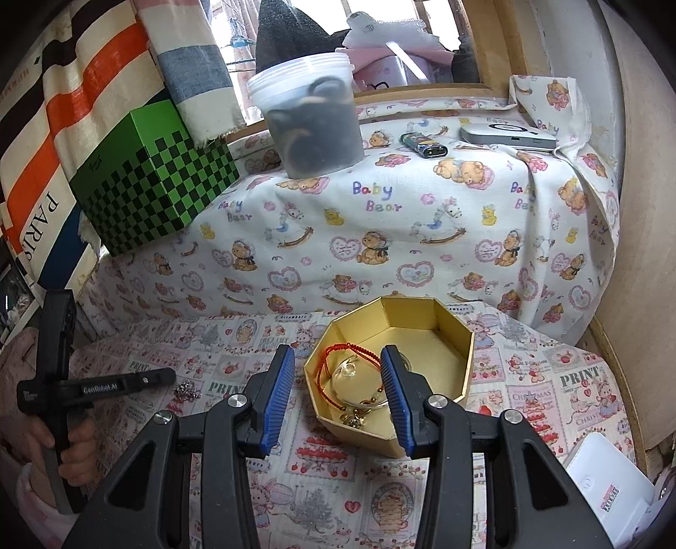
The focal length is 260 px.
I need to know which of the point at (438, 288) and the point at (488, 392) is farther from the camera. the point at (438, 288)
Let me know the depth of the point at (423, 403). 3.1 inches
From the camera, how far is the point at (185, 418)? 2.8 inches
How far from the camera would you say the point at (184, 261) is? 10.7 inches
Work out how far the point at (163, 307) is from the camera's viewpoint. 13.4 inches
